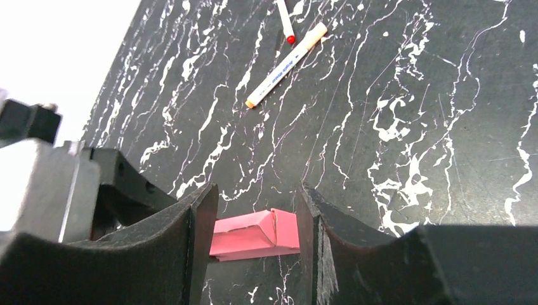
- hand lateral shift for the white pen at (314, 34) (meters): 0.060 right
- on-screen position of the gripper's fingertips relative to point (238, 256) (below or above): above
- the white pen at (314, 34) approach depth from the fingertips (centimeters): 21.1
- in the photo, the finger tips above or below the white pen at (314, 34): below
